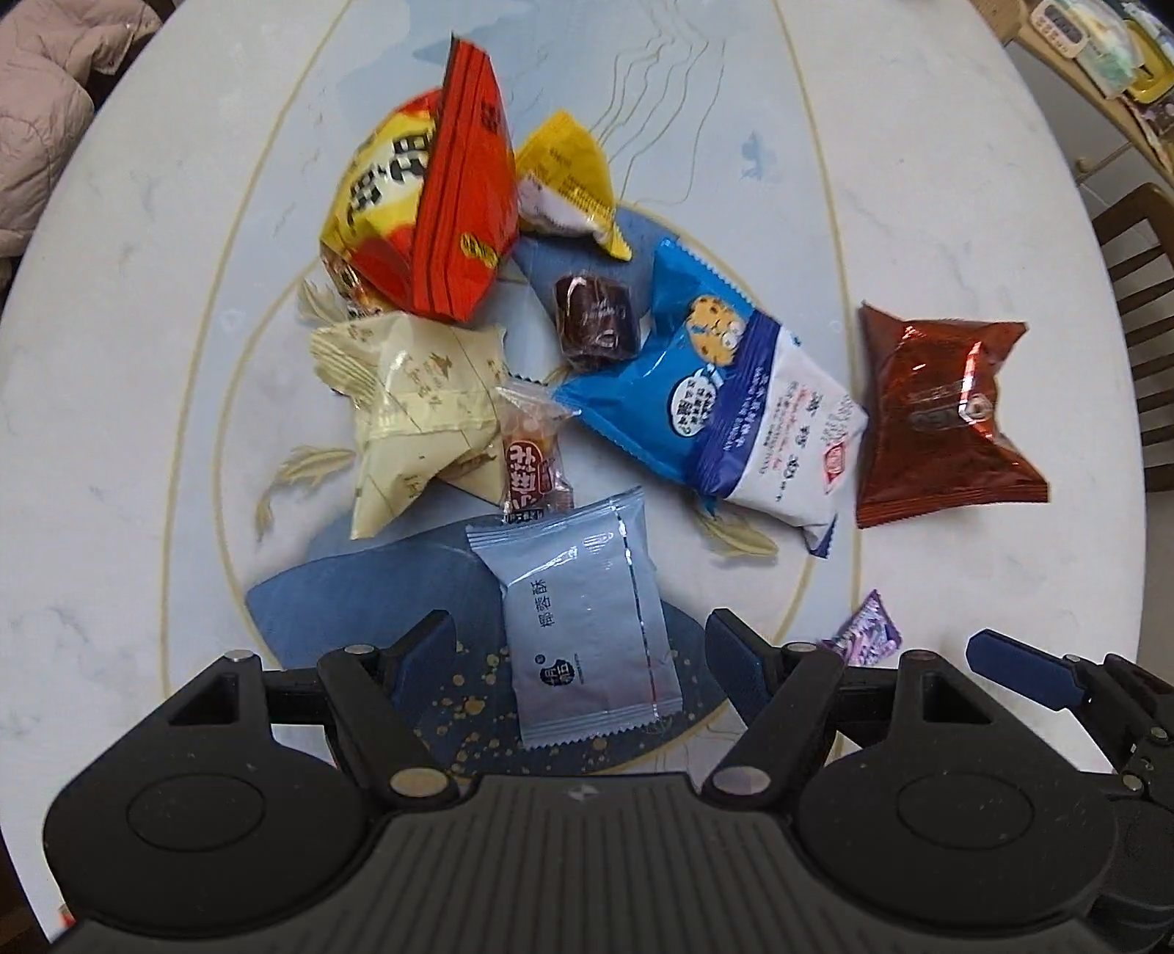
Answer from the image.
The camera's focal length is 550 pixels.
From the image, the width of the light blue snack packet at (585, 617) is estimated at 55 mm.
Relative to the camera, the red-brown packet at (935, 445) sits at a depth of 181 mm.
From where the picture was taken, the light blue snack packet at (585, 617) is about 181 mm away.
